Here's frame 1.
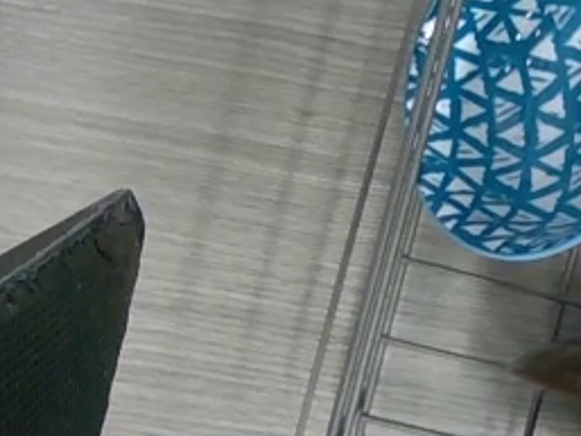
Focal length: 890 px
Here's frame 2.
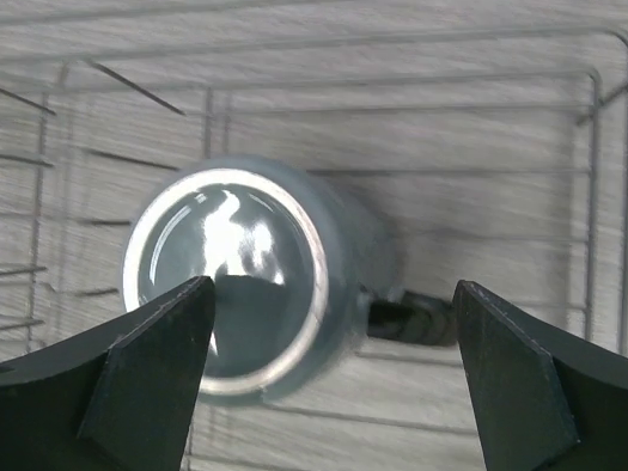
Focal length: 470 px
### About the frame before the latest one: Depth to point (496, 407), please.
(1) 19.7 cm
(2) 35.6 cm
2

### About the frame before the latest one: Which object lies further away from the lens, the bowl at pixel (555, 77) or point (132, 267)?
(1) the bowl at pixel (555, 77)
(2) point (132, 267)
1

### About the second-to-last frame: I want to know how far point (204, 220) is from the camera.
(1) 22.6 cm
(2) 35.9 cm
2

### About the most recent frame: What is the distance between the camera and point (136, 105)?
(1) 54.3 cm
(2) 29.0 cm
2

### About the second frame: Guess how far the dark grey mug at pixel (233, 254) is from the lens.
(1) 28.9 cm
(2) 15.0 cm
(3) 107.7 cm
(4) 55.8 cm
2

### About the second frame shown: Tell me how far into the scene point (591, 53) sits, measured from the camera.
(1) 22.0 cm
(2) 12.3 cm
1

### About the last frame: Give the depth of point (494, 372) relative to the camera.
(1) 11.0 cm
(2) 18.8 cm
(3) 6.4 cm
1

